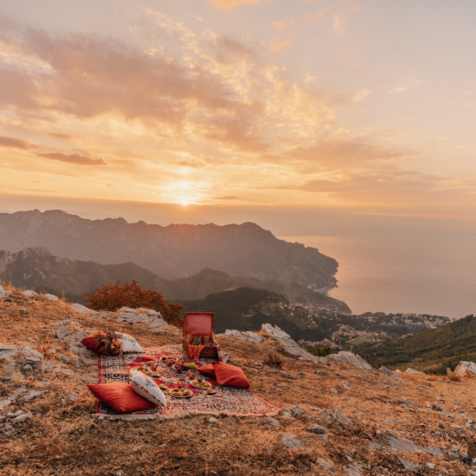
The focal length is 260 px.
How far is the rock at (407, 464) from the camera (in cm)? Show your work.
Edge pixels: (396, 456), (417, 468)
Real size: about 41.7 cm
Size in pixels = sqrt((417 - 396)^2 + (468 - 456)^2) = 24 px
Depth = focal length * real size / size in pixels = 260 * 41.7 / 24 = 451.8 cm
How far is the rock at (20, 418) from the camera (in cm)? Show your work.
Edge pixels: (12, 422), (31, 413)
Real size: about 33.8 cm
Size in pixels = sqrt((31 - 12)^2 + (422 - 413)^2) = 21 px
Depth = focal length * real size / size in pixels = 260 * 33.8 / 21 = 418.5 cm
